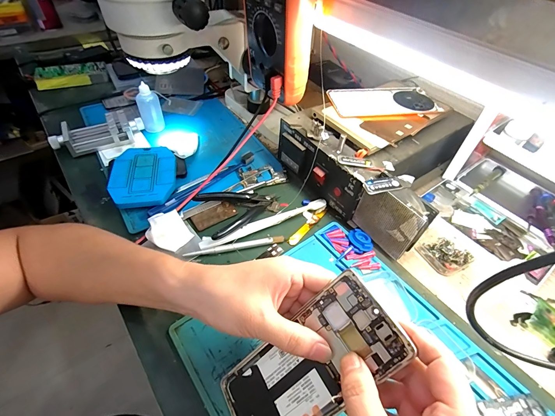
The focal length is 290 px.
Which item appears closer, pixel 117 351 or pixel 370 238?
pixel 370 238

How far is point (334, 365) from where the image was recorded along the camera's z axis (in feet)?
0.72

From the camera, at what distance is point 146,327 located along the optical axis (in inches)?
12.32

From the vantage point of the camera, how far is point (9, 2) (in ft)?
2.23

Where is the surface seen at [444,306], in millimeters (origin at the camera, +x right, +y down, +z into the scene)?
(195, 115, 340)

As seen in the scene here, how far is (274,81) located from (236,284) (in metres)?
0.23

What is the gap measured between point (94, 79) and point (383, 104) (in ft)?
1.94

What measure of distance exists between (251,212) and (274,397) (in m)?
0.22

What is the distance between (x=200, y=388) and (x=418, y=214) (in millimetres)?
279

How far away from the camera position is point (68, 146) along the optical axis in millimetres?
462

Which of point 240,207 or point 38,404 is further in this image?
point 38,404

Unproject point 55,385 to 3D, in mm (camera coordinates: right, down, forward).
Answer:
(-701, 561, 921)

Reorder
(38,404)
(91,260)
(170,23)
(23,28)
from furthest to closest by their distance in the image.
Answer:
(38,404) > (23,28) > (170,23) > (91,260)

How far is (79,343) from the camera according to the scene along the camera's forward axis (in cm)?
98.5

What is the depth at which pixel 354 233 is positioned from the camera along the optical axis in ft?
1.28

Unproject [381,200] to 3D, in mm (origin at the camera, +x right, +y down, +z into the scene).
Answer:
(124, -9, 348)

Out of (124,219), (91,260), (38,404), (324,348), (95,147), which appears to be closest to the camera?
(324,348)

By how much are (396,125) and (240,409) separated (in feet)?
1.23

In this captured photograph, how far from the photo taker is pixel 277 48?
12.58 inches

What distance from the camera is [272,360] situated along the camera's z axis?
247 mm

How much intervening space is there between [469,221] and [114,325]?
110.7 cm

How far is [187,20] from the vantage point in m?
0.32

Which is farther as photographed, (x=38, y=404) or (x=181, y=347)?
(x=38, y=404)
